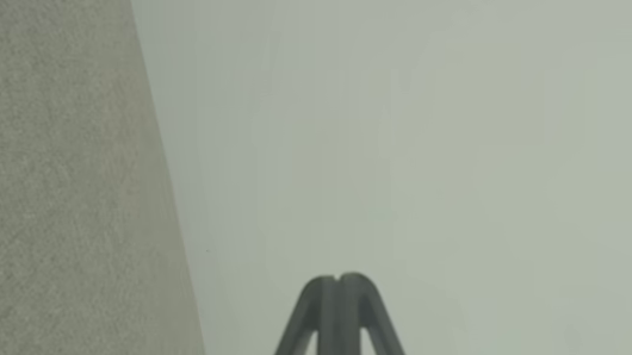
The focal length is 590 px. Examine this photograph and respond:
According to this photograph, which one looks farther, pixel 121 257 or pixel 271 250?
pixel 271 250

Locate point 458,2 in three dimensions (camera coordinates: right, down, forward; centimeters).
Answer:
(13.5, -16.5, 57.0)

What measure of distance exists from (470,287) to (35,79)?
581 mm

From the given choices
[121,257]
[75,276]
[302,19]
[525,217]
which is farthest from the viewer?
[525,217]

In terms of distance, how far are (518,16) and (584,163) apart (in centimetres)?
18.3

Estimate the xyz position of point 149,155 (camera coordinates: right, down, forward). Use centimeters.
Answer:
(-10.2, -1.2, 37.3)

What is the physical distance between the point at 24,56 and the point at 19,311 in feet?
0.33

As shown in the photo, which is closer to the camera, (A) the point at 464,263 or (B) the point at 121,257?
(B) the point at 121,257

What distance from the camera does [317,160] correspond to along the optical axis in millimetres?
652

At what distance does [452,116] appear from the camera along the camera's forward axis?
618mm

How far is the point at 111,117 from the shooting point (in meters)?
0.33

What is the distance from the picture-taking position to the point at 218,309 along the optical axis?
2.486 feet

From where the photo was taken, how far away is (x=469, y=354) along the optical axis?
76.5cm

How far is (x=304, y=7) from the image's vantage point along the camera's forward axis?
1.915 feet

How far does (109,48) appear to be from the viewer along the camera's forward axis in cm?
32.8

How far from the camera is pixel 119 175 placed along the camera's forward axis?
328 mm

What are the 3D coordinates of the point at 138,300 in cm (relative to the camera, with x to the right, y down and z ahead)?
(-10.3, 7.2, 34.2)

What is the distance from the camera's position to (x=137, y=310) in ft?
1.11

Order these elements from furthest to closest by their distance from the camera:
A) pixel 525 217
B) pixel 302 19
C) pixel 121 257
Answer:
pixel 525 217 > pixel 302 19 > pixel 121 257

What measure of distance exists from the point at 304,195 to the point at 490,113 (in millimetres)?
223

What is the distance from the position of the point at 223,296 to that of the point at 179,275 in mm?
346

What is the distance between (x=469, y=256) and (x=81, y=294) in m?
0.51

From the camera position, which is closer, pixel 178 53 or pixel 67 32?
pixel 67 32
